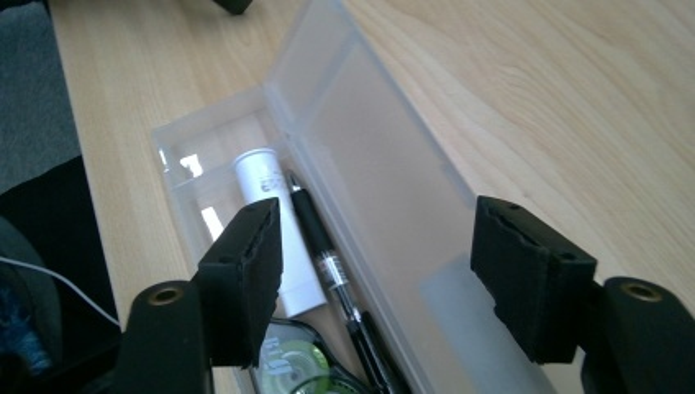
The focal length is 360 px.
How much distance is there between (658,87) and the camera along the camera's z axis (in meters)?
0.229

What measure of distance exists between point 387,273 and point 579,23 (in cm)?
22.6

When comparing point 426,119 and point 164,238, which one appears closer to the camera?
point 164,238

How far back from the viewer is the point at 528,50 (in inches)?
9.58

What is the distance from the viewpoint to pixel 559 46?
243 mm

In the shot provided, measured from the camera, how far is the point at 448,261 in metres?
0.193

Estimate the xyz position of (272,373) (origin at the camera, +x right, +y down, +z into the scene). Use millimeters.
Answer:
(-34, 81, 163)

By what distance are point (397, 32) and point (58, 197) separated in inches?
12.10

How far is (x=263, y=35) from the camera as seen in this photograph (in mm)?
255

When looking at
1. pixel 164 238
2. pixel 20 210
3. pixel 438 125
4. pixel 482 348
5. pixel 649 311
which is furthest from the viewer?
pixel 20 210

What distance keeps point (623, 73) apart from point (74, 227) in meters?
0.420

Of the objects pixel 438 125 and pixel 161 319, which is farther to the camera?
pixel 438 125

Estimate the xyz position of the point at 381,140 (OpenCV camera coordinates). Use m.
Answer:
(0.022, -0.036, 0.221)

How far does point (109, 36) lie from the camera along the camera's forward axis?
25.7 cm

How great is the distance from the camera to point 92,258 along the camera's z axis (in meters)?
0.273

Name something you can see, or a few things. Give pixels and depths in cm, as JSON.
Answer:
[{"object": "black pen", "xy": [328, 263], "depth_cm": 18.4}, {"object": "white tube", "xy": [294, 261], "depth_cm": 18.2}]

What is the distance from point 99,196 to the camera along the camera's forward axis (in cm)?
21.2

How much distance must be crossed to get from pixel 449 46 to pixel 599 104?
0.336 ft
